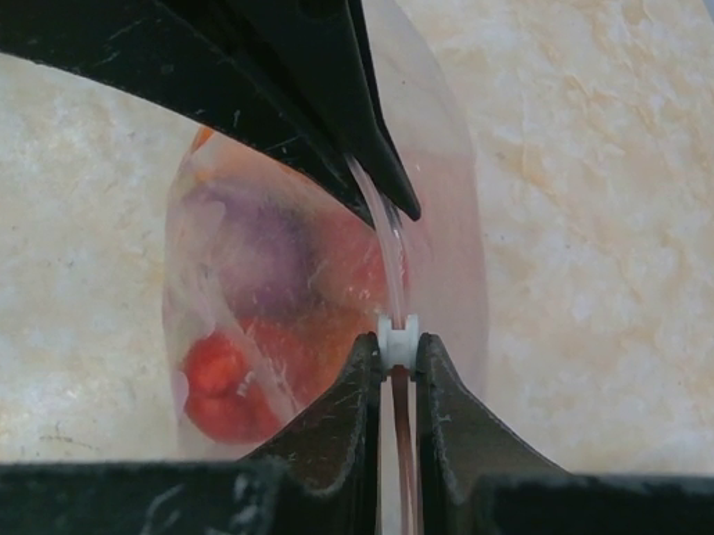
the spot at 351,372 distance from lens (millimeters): 116
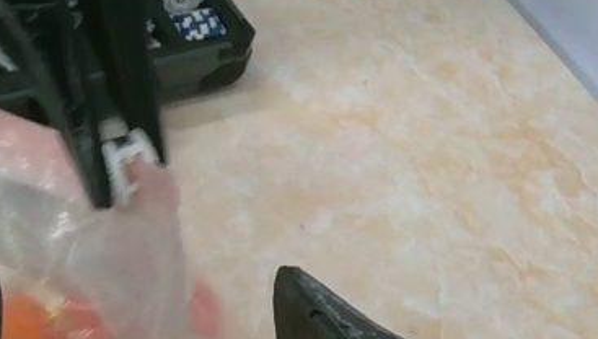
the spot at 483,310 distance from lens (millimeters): 498
